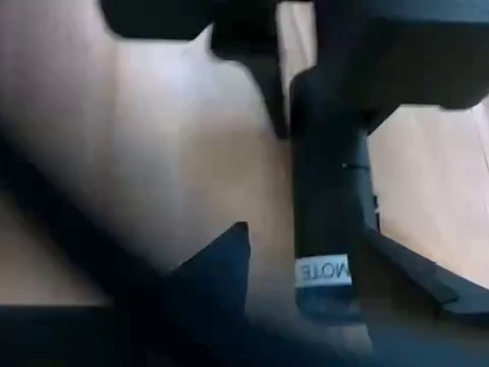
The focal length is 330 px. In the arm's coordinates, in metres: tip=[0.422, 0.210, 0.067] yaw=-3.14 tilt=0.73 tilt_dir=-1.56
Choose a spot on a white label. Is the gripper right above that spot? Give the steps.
White label: at (322, 270)
Where the gripper would land: (300, 259)
Error right in the picture ≈ 0.009 m
Error up in the picture ≈ -0.006 m
Picture right, in the arm's axes = (cos(yaw), sin(yaw)) = (cos(-3.14), sin(-3.14)) = (-1.000, -0.002)
Picture up, in the arm's axes = (-sin(yaw), cos(yaw)) = (0.002, -1.000)
Move = error right * picture right + error up * picture up = 0.009 * (-1.000, -0.002) + (-0.006) * (0.002, -1.000) = (-0.009, 0.006) m
New position = tip + move = (0.422, 0.210) + (-0.009, 0.006) = (0.413, 0.216) m
Length of the move = sqrt((-0.009)^2 + 0.006^2) = 0.011 m
Lined up (within 0.02 m)? 0.011 < 0.02, so yes
